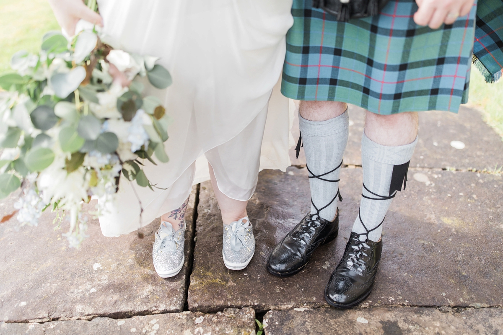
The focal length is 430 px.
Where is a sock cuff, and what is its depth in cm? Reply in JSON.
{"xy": [387, 151], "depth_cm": 106.2}
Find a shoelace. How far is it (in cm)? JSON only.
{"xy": [361, 245], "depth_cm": 120.2}
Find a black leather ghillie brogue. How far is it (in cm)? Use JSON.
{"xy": [354, 272], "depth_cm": 116.8}
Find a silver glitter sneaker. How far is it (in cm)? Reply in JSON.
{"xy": [168, 250], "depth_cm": 122.7}
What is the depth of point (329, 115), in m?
1.14
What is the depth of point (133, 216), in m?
1.14
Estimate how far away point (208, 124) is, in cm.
104.9
